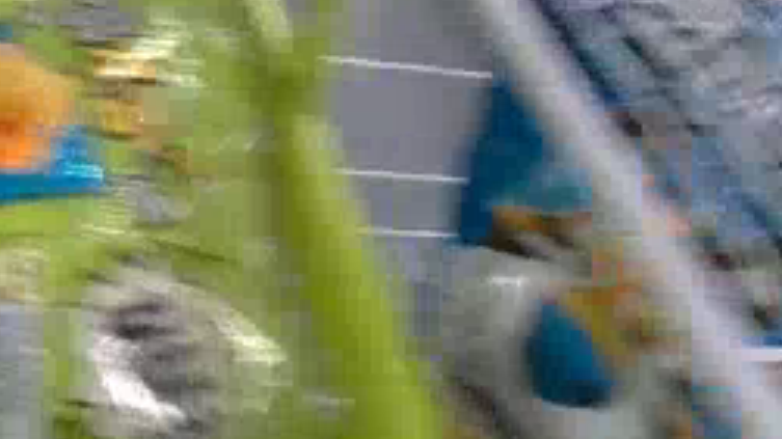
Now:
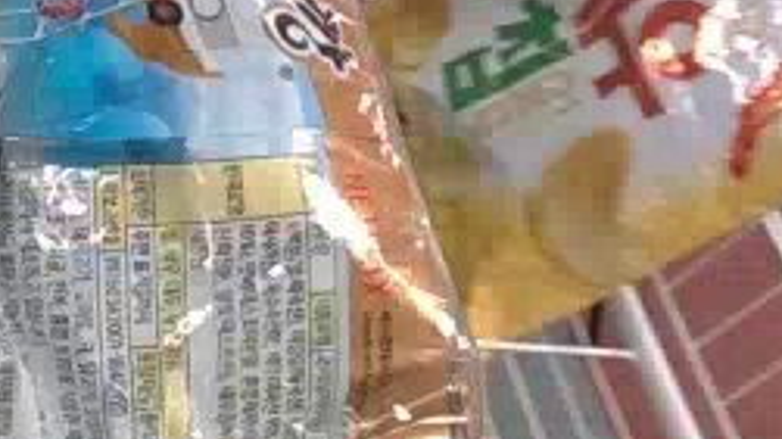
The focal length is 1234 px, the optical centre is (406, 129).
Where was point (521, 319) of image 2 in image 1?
out of view
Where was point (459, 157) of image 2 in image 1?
out of view
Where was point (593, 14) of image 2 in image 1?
out of view
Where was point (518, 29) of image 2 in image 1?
out of view
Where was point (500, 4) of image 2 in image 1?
out of view
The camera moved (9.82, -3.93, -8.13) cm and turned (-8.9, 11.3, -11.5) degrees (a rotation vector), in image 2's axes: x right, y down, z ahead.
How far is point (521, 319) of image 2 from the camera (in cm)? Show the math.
Match in image 1: out of view, so can't triangulate
Estimated depth ≈ 44.4 cm
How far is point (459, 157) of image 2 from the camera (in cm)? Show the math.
Match in image 1: out of view, so can't triangulate
Estimated depth ≈ 45.5 cm
